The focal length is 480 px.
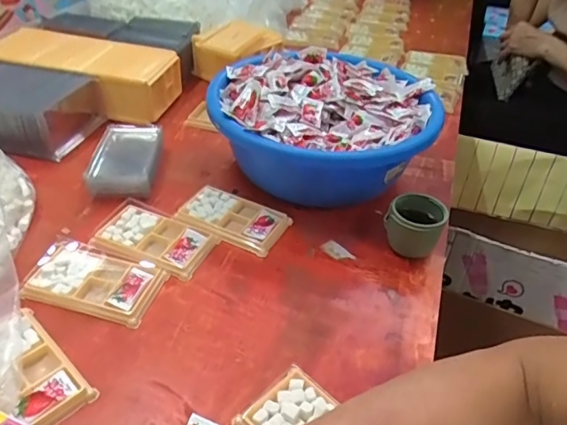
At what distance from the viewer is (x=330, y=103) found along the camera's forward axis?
671 mm

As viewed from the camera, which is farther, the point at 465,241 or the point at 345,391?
the point at 465,241

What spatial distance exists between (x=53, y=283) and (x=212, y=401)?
222 millimetres

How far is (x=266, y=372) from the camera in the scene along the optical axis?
462 mm

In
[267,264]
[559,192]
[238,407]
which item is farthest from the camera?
[559,192]

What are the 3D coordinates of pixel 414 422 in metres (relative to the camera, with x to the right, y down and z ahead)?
(0.077, 0.124, 0.284)

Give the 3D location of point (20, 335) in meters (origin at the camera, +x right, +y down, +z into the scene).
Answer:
(-0.256, 0.119, 0.469)

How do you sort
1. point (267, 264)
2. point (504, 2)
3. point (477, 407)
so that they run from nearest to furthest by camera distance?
point (477, 407) < point (267, 264) < point (504, 2)

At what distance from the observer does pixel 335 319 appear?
51.8 centimetres

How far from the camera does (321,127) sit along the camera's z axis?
0.670 m

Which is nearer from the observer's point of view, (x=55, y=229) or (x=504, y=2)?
(x=55, y=229)

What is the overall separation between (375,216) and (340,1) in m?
0.920

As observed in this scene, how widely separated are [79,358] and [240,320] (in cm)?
16.0

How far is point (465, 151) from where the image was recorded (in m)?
1.092

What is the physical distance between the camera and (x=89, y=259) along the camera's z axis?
1.807 ft

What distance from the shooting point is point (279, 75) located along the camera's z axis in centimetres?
67.0

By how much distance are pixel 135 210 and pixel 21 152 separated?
9.41 inches

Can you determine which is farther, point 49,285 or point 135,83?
point 135,83

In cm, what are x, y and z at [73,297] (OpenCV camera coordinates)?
(-22.0, 8.9, 50.5)

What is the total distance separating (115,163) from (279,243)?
26.8cm

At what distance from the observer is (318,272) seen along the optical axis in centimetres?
57.4

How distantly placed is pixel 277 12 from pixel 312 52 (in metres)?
0.502

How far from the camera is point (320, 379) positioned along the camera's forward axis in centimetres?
46.0
